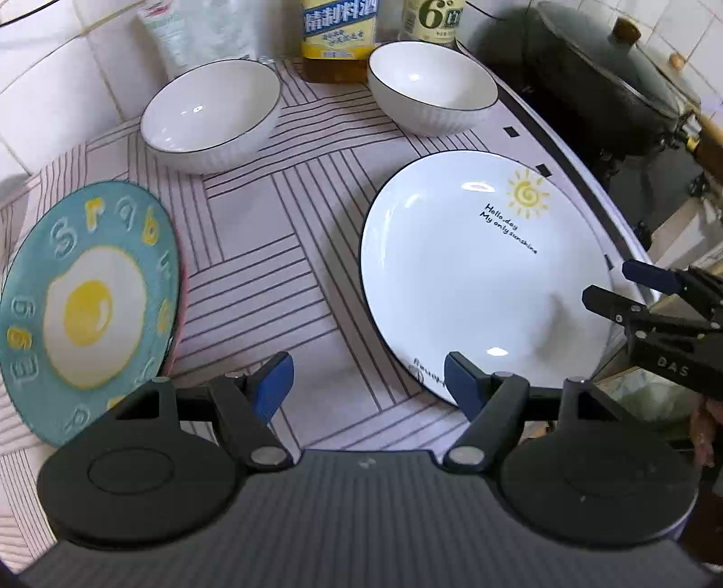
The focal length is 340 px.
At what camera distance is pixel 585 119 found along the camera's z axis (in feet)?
1.03

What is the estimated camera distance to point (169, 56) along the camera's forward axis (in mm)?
220

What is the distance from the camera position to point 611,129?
0.983 ft

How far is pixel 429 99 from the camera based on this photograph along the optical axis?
0.30 m

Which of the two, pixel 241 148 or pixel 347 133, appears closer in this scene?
pixel 241 148

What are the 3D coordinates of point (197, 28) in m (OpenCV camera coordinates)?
(-0.145, -0.227, 0.210)

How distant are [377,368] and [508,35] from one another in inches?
22.18

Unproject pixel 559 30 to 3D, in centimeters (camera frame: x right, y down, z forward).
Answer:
(23.7, -30.0, 26.2)

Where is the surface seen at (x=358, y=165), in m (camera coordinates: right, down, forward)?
(-0.002, -0.100, 0.274)

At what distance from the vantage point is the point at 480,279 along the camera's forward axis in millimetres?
239

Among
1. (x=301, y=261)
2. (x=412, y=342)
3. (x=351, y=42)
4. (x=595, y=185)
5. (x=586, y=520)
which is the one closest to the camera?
(x=586, y=520)

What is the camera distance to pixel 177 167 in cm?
21.7

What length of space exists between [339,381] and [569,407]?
156mm

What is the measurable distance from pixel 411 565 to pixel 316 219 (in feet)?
0.78

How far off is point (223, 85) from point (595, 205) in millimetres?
391

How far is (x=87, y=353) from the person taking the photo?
0.604 ft

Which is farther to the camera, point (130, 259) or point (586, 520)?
point (130, 259)

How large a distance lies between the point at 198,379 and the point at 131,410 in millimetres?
140

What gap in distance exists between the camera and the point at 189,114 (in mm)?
245

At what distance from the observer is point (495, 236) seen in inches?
9.84

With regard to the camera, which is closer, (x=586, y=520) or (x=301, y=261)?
(x=586, y=520)

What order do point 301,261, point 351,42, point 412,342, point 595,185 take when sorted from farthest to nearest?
point 595,185, point 351,42, point 301,261, point 412,342

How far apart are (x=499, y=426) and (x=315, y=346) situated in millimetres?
159
